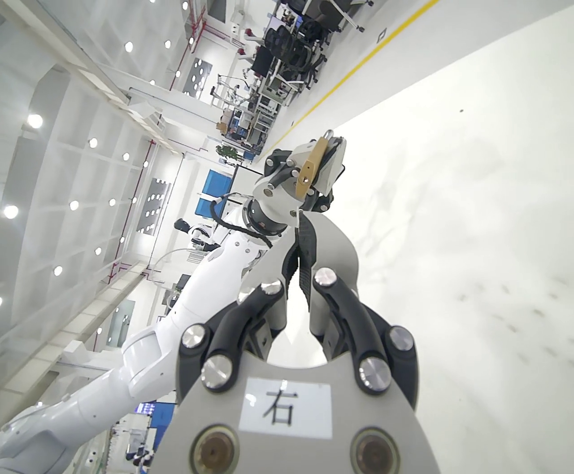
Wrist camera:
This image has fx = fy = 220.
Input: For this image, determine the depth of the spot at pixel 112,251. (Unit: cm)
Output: 543.2 cm
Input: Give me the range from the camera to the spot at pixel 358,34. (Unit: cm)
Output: 263.9 cm
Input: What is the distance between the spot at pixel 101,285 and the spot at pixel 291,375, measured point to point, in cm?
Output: 737.8 cm
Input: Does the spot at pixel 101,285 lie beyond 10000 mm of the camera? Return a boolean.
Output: false
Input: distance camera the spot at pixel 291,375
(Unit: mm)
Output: 63 mm
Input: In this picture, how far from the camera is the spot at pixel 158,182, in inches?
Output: 226.9 in
